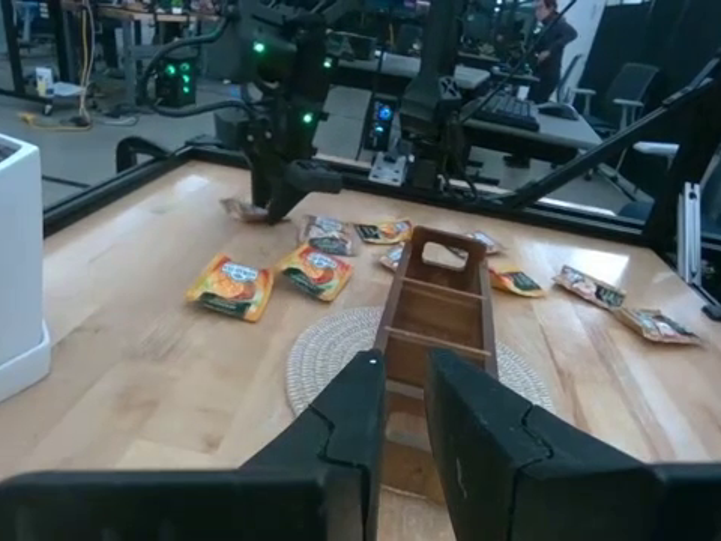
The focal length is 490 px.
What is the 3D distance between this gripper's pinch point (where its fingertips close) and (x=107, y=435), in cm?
24.3

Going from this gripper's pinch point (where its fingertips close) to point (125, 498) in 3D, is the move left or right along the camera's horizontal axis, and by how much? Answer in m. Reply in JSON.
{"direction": "left", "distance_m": 0.026}

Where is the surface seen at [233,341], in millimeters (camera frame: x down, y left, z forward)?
(55, 98, 375)

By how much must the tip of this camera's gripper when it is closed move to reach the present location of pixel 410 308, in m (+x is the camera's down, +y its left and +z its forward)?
(0.008, -0.028, 0.249)

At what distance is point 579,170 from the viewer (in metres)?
0.728

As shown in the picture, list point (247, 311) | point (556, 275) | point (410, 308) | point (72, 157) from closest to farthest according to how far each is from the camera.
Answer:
point (410, 308), point (247, 311), point (556, 275), point (72, 157)

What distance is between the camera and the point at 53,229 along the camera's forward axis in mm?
470

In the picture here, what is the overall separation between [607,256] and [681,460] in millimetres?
380

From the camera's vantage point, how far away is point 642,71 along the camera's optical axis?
3.183 m

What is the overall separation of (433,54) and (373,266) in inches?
12.84

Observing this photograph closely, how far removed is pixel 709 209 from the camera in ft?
5.566

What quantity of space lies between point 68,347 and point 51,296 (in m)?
0.071

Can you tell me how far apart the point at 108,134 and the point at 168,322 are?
3.486 m

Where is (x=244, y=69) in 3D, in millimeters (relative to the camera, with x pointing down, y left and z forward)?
(-189, 110, 457)

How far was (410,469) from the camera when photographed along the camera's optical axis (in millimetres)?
274

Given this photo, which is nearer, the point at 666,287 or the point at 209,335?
the point at 209,335

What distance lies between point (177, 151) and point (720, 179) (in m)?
1.841

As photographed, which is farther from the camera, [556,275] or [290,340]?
[556,275]

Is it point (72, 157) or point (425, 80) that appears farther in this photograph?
point (72, 157)

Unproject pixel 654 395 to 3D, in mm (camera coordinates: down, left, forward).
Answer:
(105, -245, 405)

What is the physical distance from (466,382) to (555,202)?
0.755m

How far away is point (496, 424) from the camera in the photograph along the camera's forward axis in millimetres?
69

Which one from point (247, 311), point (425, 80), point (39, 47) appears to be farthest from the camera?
point (39, 47)

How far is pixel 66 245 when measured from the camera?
0.454m

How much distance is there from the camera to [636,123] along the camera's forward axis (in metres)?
0.682

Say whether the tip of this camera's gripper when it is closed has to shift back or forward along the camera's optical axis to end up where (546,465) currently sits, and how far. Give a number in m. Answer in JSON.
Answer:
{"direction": "back", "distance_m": 0.052}

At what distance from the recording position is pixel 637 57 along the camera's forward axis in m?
3.232
